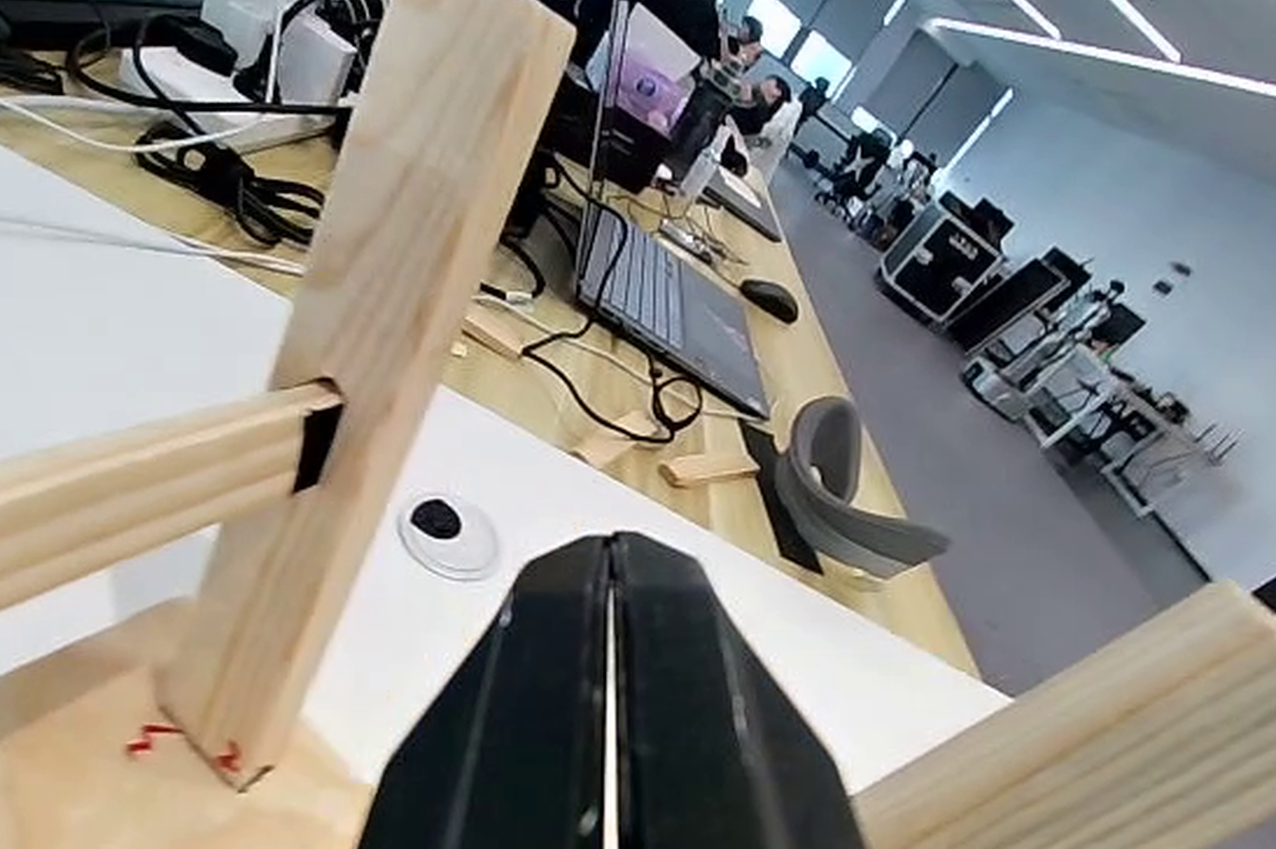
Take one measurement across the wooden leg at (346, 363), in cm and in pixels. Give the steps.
Actual size: about 3.9 cm
Opposite edges: (286, 343), (429, 391)
Size in pixels = sqrt((429 - 286)^2 + (391 - 343)^2) = 151 px
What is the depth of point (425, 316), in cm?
17.0
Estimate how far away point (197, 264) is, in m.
0.416
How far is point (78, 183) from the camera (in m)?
0.417
